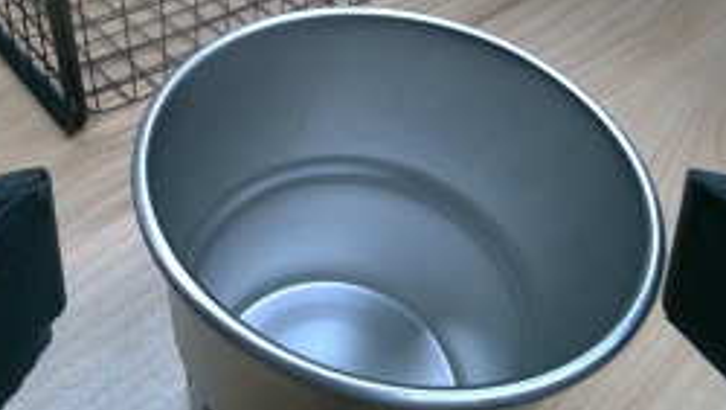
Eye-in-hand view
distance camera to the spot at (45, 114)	20.2 centimeters
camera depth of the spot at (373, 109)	13.7 centimeters
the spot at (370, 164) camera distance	14.7 centimeters
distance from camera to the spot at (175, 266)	7.7 centimeters
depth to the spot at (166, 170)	10.2 centimeters
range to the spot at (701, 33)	30.3 centimeters
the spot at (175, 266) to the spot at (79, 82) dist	13.1 centimeters
